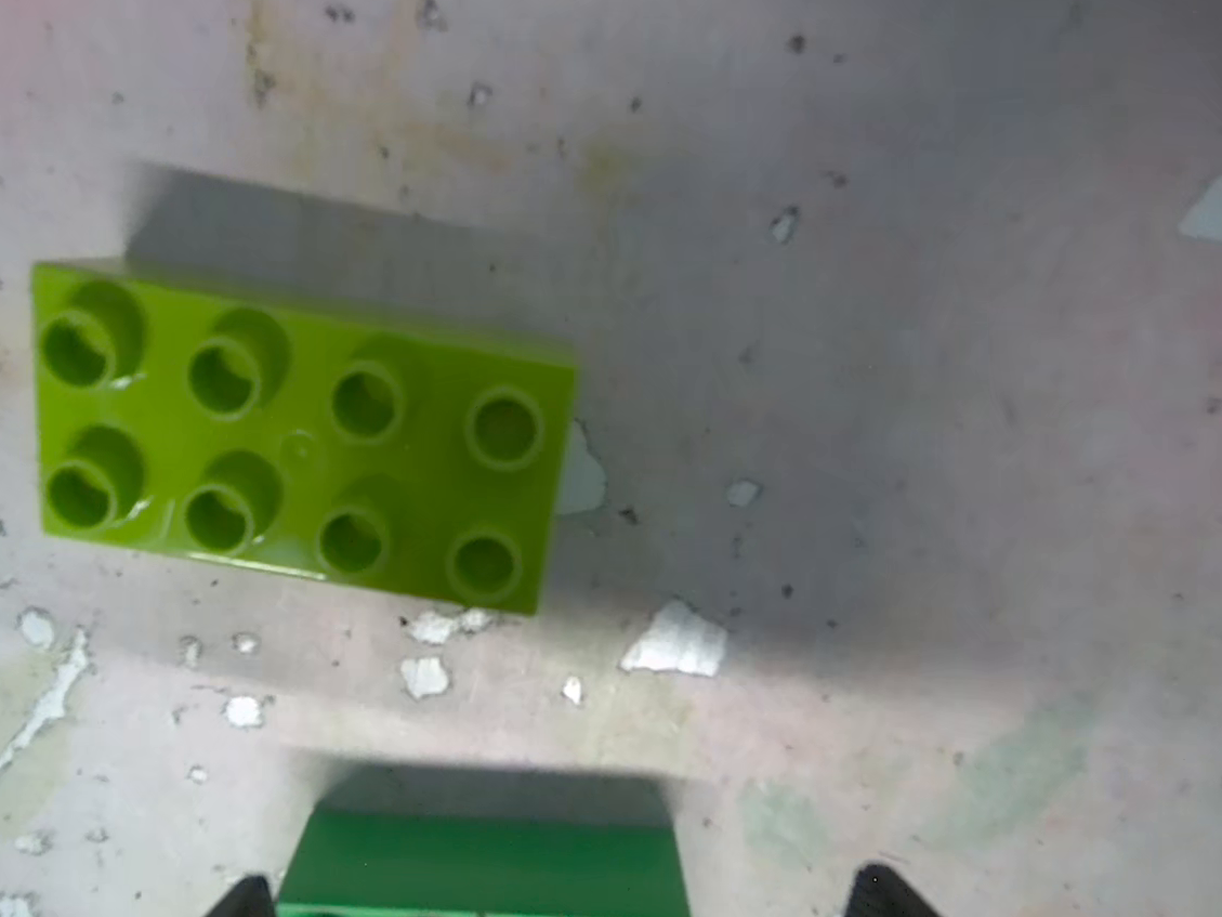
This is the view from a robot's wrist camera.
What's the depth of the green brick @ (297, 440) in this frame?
approximately 0.091 metres
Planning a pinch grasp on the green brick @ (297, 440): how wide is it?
approximately 0.032 metres
